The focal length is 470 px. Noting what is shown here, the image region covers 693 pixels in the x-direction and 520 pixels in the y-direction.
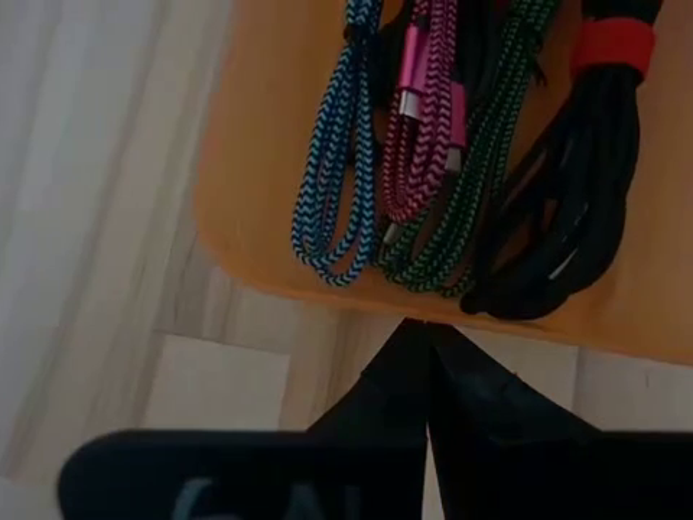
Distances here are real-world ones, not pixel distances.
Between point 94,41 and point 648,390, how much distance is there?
8.86 inches

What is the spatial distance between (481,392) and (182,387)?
0.112 m

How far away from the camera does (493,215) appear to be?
0.484 feet

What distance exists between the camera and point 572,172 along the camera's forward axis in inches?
5.17

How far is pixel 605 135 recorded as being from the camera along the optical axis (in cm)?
12.9

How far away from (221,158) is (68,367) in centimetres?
8.3

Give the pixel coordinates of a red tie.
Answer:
(614, 45)

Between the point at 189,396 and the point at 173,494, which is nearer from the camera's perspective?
the point at 173,494

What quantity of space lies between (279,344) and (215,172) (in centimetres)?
6.2

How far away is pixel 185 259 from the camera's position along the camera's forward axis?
6.23 inches

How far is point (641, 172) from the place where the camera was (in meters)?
0.155

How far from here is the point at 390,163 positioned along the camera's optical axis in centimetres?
13.8

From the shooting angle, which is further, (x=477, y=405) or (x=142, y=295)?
(x=142, y=295)

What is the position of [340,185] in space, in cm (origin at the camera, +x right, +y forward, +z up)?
(-0.2, 14.3, 2.3)

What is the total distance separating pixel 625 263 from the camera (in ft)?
0.496

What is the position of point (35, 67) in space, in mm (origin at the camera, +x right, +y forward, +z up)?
(-107, 171, 67)

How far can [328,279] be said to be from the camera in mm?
146

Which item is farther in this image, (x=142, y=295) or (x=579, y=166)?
(x=142, y=295)
